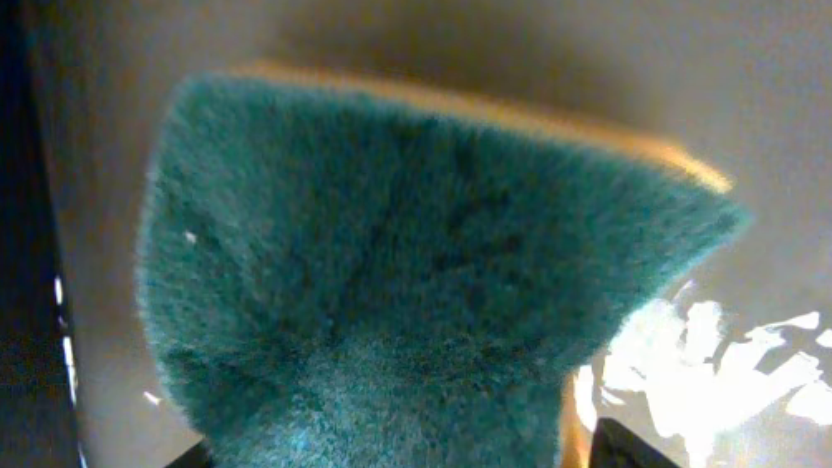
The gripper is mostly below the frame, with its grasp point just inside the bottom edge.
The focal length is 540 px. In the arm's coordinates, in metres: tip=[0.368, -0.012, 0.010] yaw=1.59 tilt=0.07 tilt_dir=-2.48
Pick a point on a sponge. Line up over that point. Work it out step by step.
Sponge: at (411, 236)
Spot straight below the gripper: (416, 450)
Error right in the picture: about -0.001 m
Error up in the picture: about 0.044 m
Picture right, in the arm's axes = (cos(yaw), sin(yaw)) = (cos(1.59), sin(1.59)) = (-0.019, 1.000)
Picture up, in the arm's axes = (-sin(yaw), cos(yaw)) = (-1.000, -0.019)
Move = error right * picture right + error up * picture up = -0.001 * (-0.019, 1.000) + 0.044 * (-1.000, -0.019) = (-0.044, -0.002) m
Goal = tip + move = (0.368, -0.012) + (-0.044, -0.002) = (0.324, -0.014) m
Length of the move = sqrt((-0.044)^2 + (-0.002)^2) = 0.044 m
Lined up to begin with (within 0.02 m)? 0.044 >= 0.02, so no
